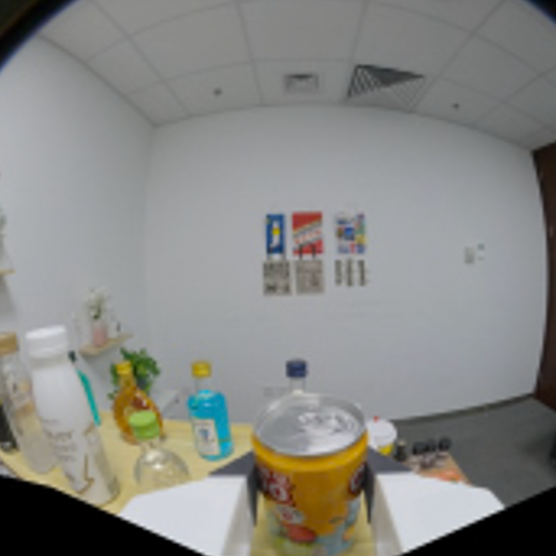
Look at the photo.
The spot at pixel x=482, y=411 has a depth from the camera of 183 centimeters.
The distance from the camera to the yellow can at x=310, y=479 is 8 centimeters.
Looking through the camera, the spot at pixel x=398, y=414 is about 191 centimeters away.
In this image, the depth of the spot at pixel x=125, y=294 is roughly 174 centimeters.
Relative to the camera, the spot at pixel x=219, y=245 sits at a depth of 197 centimeters.
The spot at pixel x=531, y=255 has a depth from the camera of 178 centimeters.
In camera coordinates, the spot at pixel x=541, y=255 has a depth of 177 centimeters.
Relative to the camera, the spot at pixel x=473, y=193 sits at a depth of 182 centimeters.
